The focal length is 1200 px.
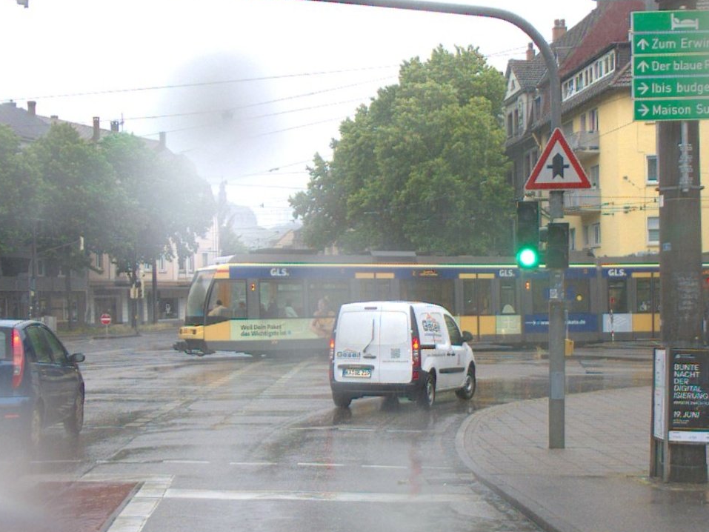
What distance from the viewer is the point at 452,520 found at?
9.45 metres

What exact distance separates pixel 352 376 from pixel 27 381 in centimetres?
812

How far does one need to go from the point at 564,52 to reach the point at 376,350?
8881mm

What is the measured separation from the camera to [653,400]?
11.8 m

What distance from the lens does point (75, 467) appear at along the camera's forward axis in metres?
12.4

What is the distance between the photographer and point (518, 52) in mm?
12194

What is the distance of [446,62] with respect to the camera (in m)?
12.2

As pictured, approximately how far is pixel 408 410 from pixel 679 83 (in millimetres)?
9560

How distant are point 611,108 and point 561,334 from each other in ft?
109

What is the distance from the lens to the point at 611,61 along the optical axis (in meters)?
11.9

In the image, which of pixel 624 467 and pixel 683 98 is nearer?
pixel 683 98

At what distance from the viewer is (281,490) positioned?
10.7 metres

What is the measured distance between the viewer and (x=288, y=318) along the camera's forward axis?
130ft

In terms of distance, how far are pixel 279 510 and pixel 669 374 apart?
174 inches

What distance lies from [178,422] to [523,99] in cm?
792

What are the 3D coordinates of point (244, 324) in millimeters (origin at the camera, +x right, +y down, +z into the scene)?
(-3575, 1813, 38820)

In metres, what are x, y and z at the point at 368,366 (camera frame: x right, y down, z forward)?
(0.24, 1.62, 20.18)

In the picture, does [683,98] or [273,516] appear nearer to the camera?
[273,516]

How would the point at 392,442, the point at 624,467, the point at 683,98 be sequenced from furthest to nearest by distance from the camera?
the point at 392,442, the point at 624,467, the point at 683,98

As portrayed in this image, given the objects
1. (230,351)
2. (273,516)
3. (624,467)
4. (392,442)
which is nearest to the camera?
(273,516)

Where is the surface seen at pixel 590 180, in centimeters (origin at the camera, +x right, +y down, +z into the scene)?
(290, -100, 1490)

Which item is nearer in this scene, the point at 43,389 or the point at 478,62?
the point at 478,62

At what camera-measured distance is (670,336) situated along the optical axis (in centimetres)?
1180
